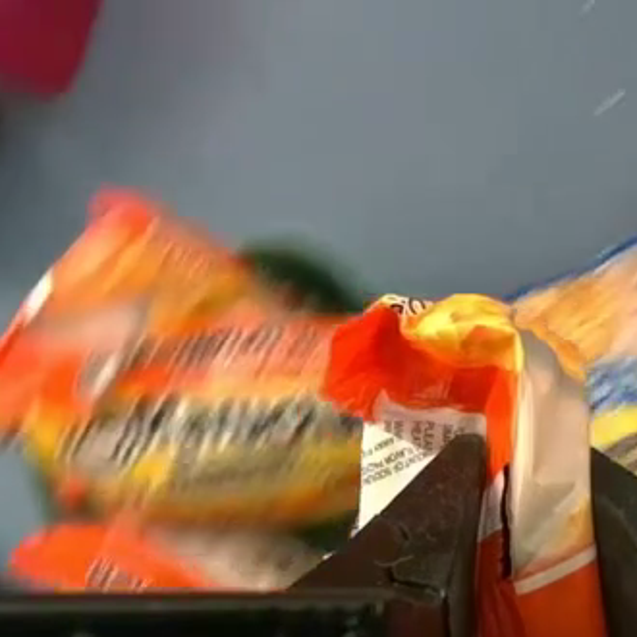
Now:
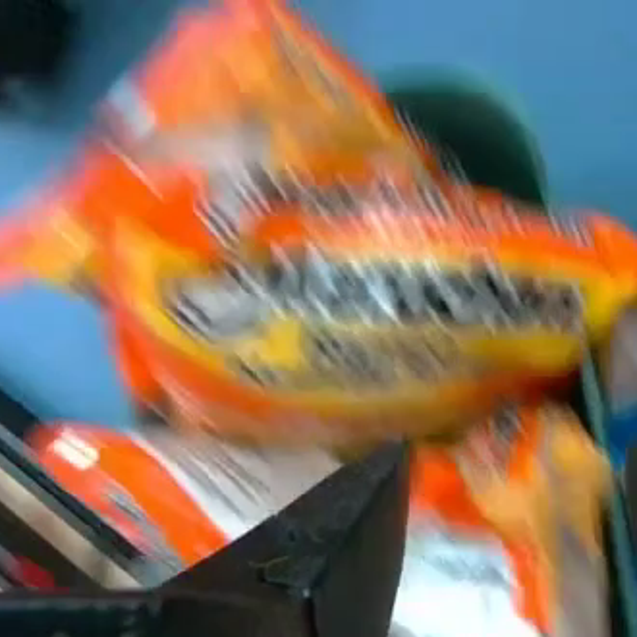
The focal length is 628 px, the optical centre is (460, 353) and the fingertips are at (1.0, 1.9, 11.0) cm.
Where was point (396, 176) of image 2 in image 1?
[255, 319]
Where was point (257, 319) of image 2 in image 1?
[137, 455]
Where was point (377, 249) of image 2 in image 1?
[223, 390]
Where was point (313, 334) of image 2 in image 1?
[182, 462]
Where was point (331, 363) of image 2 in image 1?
[197, 482]
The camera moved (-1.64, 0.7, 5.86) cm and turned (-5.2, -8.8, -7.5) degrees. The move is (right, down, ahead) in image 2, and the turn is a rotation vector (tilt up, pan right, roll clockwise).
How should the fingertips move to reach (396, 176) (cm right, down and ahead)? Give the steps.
In image 1: (255, 319)
Lens distortion: small
Without the rotation = (255, 319) rotated by (5.2, 8.8, 7.5) degrees = (365, 244)
Parallax in y = 244 − 176 = 68 px
Pixels from centre = 244 − 353 = -109 px
Depth = (focal length × move down − pixels from centre × move ahead) / parallax = (628 × 0.7 − (-109) × 5.86) / 68 = (439.6 − (-638.74)) / 68 = 1078.34 / 68 = 15.9 cm
Right of the camera = (x − centre x) × depth / focal length = (396 − 460) × 15.9 / 628 = -1.6 cm
Down from the camera = (y − centre y) × depth / focal length = (176 − 353) × 15.9 / 628 = -4.5 cm
From the fingertips = (right, down, depth) − fingertips = (-1.6, -4.5, 15.9) − (1.0, 1.9, 11.0) = (-2.6, -6.4, 4.9) cm
Between the fingers? no
